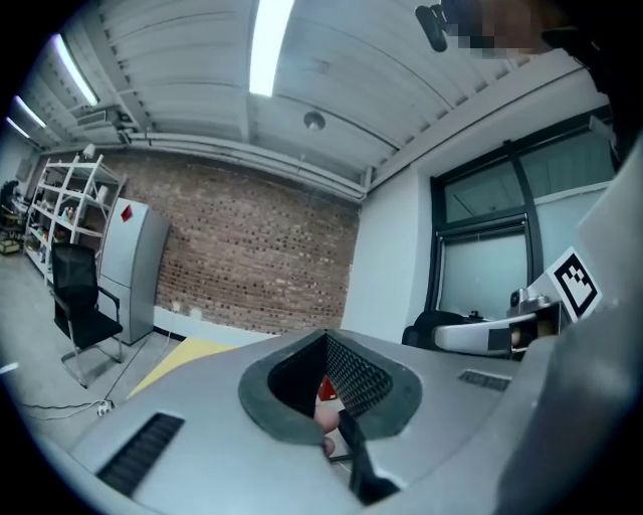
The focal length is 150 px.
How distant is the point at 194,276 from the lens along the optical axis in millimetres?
1372

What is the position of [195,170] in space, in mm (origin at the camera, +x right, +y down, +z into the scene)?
(-1514, -1070, 1380)

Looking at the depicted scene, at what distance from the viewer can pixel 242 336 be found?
149.9 centimetres

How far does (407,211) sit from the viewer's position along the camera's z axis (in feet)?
4.022

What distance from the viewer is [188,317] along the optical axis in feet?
4.298

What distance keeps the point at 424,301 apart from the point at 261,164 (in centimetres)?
212.2

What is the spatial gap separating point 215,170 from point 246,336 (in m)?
2.004

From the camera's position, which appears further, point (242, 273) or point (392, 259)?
point (242, 273)

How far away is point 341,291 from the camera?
6.234 feet

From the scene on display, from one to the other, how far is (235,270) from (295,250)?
2.342ft

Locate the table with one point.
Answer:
(187,351)

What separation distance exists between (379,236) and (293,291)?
1.140 metres

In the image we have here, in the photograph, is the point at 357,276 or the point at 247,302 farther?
the point at 357,276

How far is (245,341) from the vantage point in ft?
4.928

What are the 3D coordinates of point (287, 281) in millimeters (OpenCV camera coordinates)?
(-365, 268, 1710)

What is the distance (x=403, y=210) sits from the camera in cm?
127.7

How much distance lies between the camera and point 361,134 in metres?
1.214
